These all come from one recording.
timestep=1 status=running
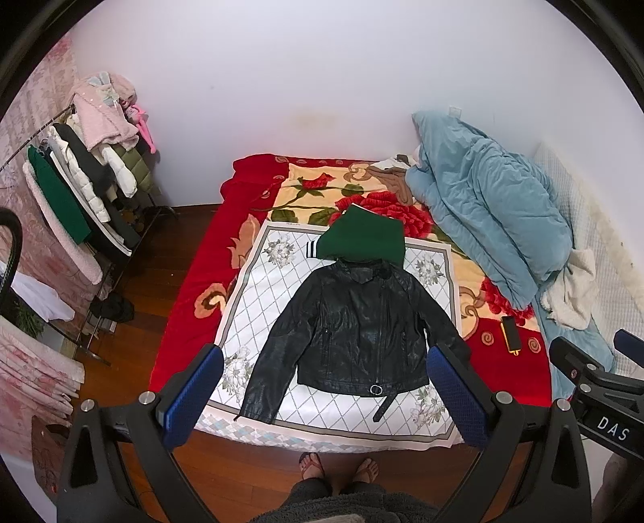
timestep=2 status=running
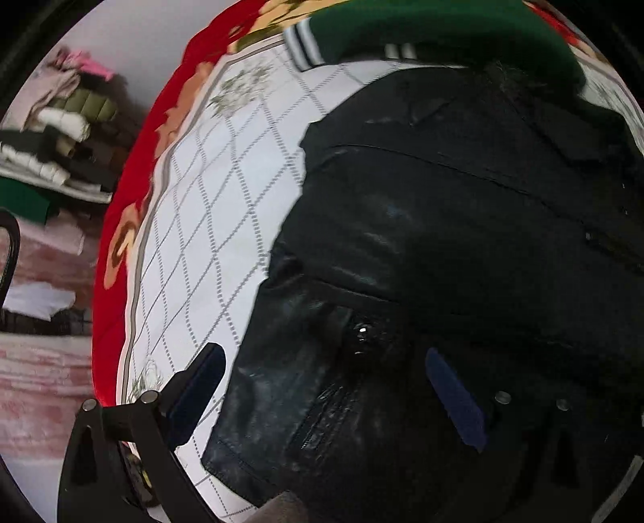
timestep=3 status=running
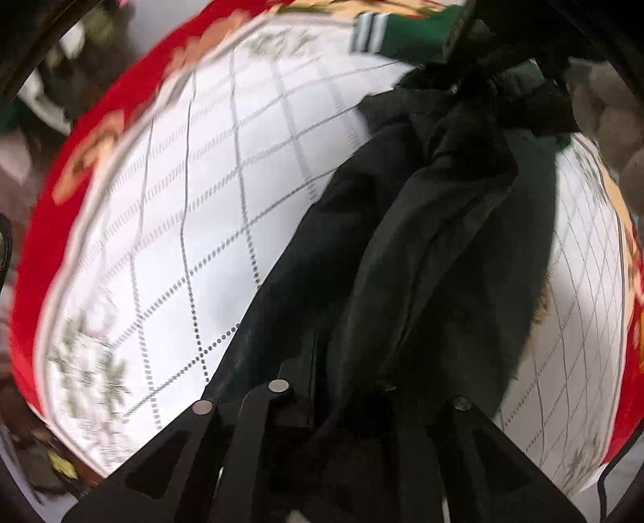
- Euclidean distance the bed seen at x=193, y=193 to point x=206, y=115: 10.2 cm
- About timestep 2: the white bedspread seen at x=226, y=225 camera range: 22.5 cm
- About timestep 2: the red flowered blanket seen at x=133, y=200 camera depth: 33.3 cm
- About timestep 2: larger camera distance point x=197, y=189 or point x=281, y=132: point x=197, y=189
